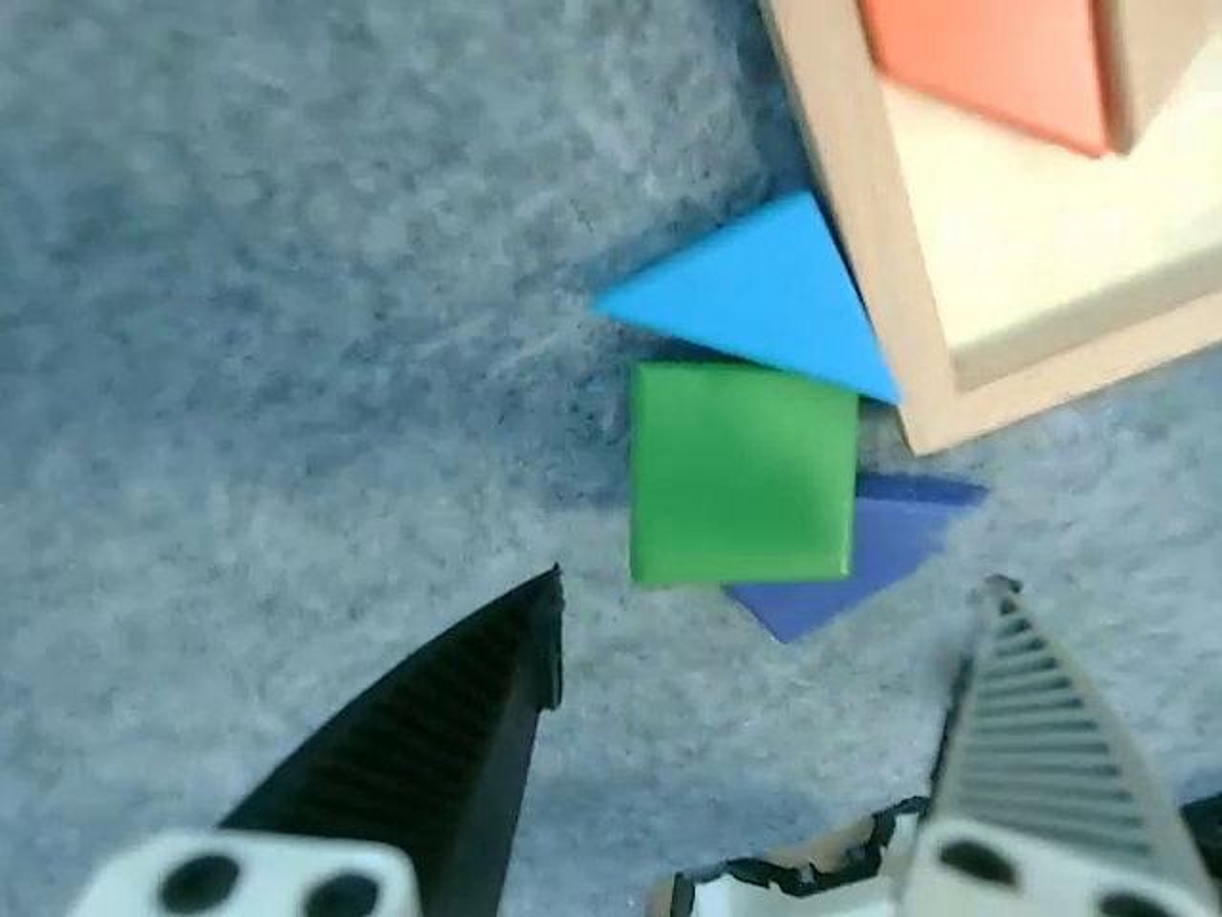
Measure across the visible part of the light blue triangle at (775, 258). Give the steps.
Physical span ~ 2.5 cm
Opposite edges: (745, 357), (796, 191)
Apparent span = sqrt((796 - 745)**2 + (357 - 191)**2) = 174 px
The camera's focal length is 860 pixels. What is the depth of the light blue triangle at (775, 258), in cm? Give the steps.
Depth = focal length * physical span / apparent span = 860 * 2.5 / 174 = 12.4 cm
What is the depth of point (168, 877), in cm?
7.2
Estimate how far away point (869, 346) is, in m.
0.130
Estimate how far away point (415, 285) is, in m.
0.130
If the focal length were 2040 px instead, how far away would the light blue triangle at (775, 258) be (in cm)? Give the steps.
Depth = focal length * physical span / apparent span = 2040 * 2.5 / 174 = 29.3 cm
